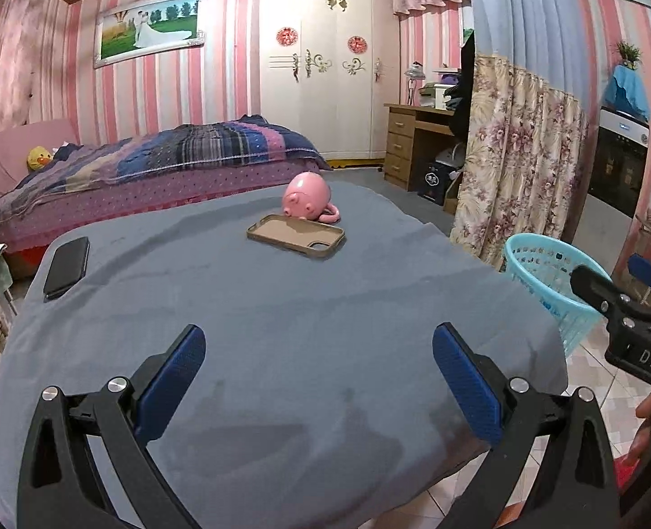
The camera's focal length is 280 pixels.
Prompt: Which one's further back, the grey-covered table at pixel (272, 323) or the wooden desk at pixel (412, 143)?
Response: the wooden desk

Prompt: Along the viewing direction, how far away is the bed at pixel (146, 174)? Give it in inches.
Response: 40.7 inches

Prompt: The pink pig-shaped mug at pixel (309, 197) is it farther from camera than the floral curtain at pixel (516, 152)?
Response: no

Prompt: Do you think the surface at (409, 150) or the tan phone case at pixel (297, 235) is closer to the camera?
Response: the tan phone case at pixel (297, 235)

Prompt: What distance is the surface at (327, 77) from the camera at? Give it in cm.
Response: 231.8 centimetres

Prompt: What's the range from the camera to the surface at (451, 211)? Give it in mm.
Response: 1863 millimetres

